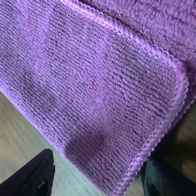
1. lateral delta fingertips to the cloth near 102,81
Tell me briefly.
0.004 m right.
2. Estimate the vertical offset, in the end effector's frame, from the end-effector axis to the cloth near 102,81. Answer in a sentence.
Move 0.039 m up.
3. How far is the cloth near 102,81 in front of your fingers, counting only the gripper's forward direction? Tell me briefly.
Looks like 0.018 m.
